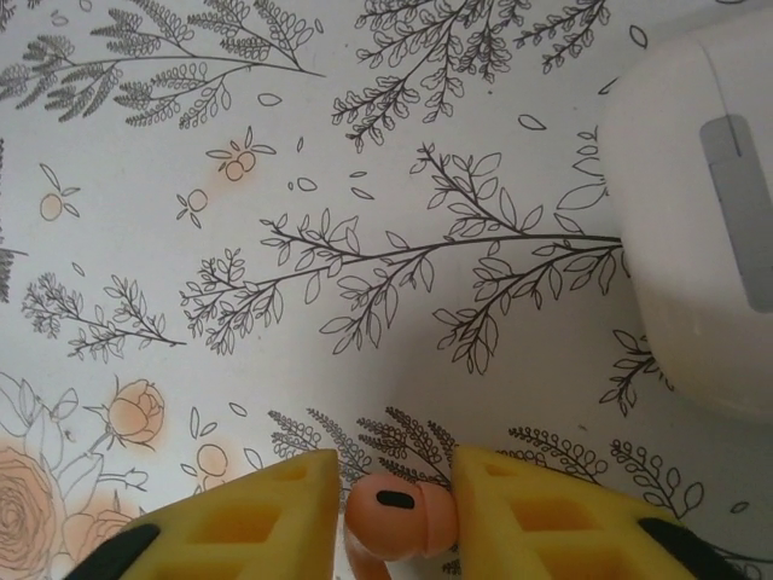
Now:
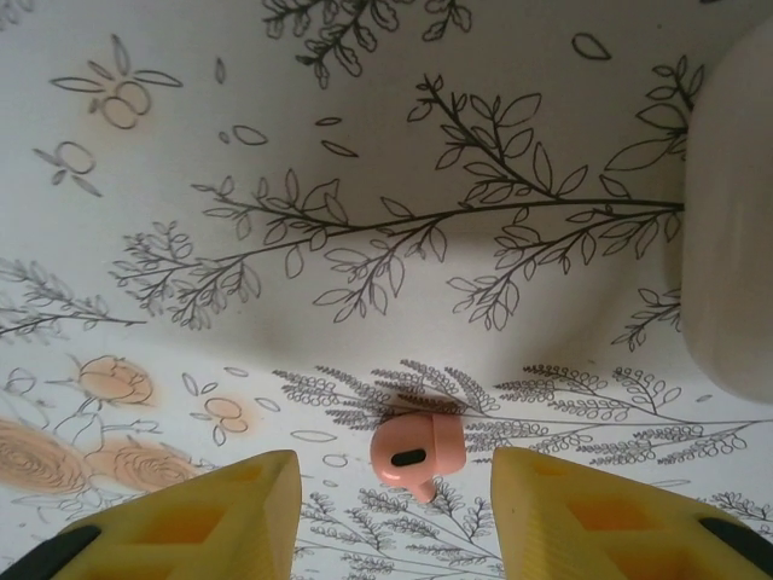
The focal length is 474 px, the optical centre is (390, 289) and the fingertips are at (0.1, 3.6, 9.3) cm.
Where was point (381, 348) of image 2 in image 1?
[369, 390]
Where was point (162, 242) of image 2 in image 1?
[225, 266]
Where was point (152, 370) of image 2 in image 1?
[170, 400]
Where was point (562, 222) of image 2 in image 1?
[528, 256]
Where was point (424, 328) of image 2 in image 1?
[411, 366]
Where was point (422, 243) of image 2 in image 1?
[414, 273]
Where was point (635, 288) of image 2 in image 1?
[609, 328]
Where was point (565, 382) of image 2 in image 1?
[558, 458]
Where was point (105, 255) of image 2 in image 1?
[183, 276]
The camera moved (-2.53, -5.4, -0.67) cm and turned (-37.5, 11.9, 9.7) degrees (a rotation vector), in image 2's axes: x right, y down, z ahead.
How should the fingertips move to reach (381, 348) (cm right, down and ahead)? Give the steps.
Same point in image 1: (369, 390)
Lens distortion: small
Corrected for the turn = (369, 390) rotated by (37.5, -11.9, -9.7) degrees = (249, 74)
Parallax in y = 74 - 348 = -274 px
Pixels from centre = 74 - 289 = -215 px
Depth = (focal length * move down - pixels from centre * move ahead) / parallax = (474 * (-5.4) - (-215) * (-0.67)) / (-274) = (-2559.6 - 144.05) / (-274) = -2703.65 / (-274) = 9.9 cm
Right of the camera = (x - centre x) * depth / focal length = (381 - 390) * 9.9 / 474 = -0.2 cm
Down from the camera = (y - centre y) * depth / focal length = (348 - 289) * 9.9 / 474 = 1.2 cm
Offset = (right, down, depth) - fingertips = (-0.2, 1.2, 9.9) - (0.1, 3.6, 9.3) = (-0.3, -2.4, 0.6) cm
Between the fingers? no
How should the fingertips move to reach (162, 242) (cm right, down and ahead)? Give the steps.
Same point in image 1: (225, 266)
Lens distortion: small
Corrected for the turn = (225, 266) rotated by (37.5, -11.9, -9.7) degrees = (-8, -82)
Parallax in y = -82 - 242 = -324 px
Pixels from centre = -82 - 289 = -371 px
Depth = (focal length * move down - pixels from centre * move ahead) / parallax = (474 * (-5.4) - (-371) * (-0.67)) / (-324) = (-2559.6 - 248.57) / (-324) = -2808.17 / (-324) = 8.7 cm
Right of the camera = (x - centre x) * depth / focal length = (162 - 390) * 8.7 / 474 = -4.2 cm
Down from the camera = (y - centre y) * depth / focal length = (242 - 289) * 8.7 / 474 = -0.9 cm
Offset = (right, down, depth) - fingertips = (-4.2, -0.9, 8.7) - (0.1, 3.6, 9.3) = (-4.3, -4.5, -0.6) cm
Between the fingers? no
